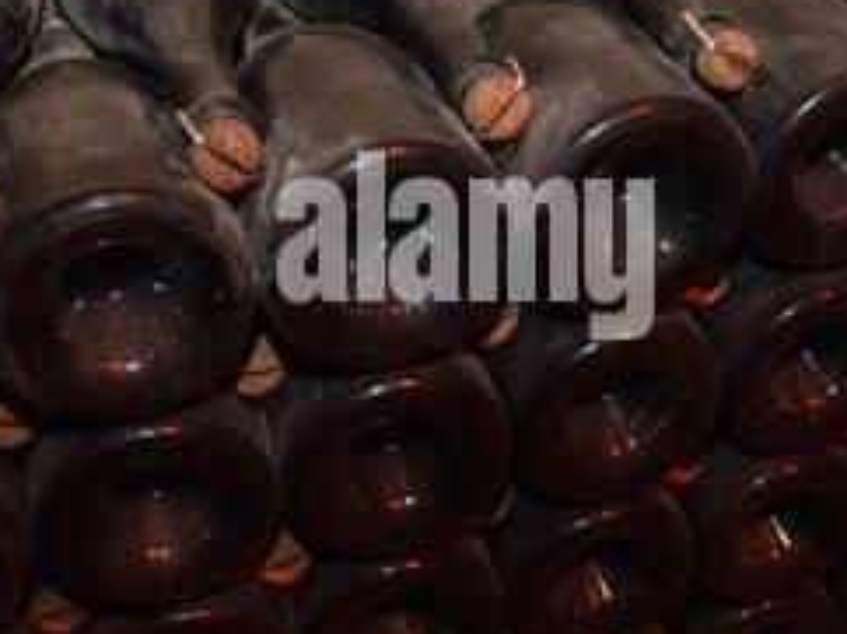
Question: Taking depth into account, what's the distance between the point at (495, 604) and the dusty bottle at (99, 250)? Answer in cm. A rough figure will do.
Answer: 27 cm.

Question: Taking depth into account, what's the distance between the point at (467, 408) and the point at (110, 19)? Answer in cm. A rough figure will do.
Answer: 19 cm.

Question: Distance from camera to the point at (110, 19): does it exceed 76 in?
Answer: No.

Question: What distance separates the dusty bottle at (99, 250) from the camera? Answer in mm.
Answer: 792 mm.

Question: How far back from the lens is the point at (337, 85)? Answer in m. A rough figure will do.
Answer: 0.83 m.

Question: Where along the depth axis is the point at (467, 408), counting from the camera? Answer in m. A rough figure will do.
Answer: 0.88 m.

